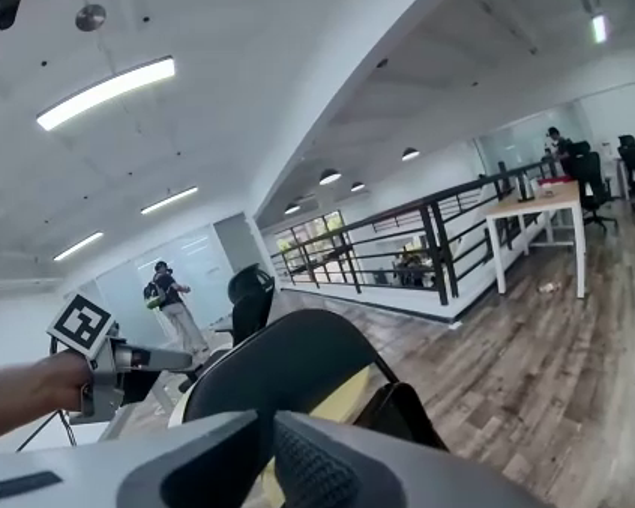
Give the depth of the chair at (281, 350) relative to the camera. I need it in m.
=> 0.39
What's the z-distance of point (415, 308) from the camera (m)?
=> 2.04
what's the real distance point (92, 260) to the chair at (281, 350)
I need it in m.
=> 5.99
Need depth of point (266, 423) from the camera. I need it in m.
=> 0.30
